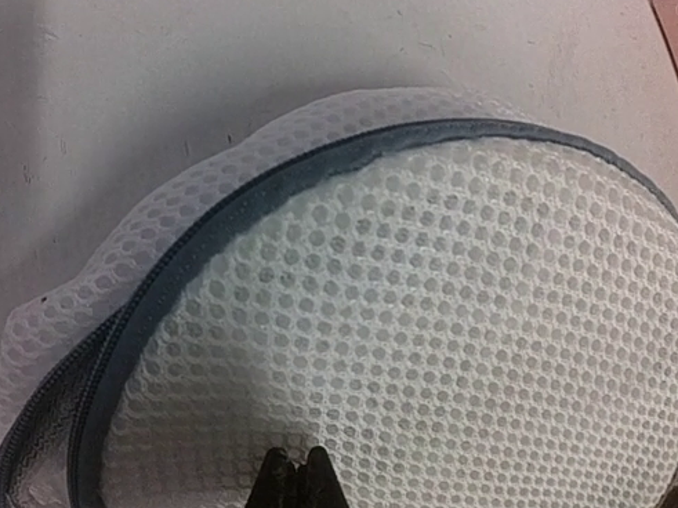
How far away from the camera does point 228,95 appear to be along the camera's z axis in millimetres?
117

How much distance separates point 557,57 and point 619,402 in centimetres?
15.2

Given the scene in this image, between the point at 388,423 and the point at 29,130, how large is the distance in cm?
10.6

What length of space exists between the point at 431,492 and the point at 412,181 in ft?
0.233

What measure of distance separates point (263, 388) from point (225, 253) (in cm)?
2.7

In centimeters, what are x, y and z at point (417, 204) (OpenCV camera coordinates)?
(1.5, -0.9, 8.8)

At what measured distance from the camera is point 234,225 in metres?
0.079

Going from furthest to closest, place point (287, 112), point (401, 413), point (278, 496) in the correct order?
point (287, 112) → point (401, 413) → point (278, 496)

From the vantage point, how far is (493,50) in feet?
0.539

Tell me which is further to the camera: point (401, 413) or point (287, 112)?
point (287, 112)

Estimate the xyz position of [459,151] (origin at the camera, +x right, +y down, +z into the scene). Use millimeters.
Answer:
(23, -19, 87)

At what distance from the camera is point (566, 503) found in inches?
4.22

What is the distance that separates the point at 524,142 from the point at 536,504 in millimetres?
90

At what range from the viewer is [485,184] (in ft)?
0.292

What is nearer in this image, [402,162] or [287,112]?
[402,162]

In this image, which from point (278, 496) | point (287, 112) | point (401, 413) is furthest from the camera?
point (287, 112)

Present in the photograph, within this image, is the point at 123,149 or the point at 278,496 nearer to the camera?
the point at 278,496

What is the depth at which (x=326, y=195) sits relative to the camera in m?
0.083

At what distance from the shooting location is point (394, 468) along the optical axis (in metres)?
0.098

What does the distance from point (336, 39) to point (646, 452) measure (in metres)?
0.151

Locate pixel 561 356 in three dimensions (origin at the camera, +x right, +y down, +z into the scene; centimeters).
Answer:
(5.2, 2.4, 10.0)

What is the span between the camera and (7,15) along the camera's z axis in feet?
0.285

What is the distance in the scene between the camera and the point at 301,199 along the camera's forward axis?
3.22 inches
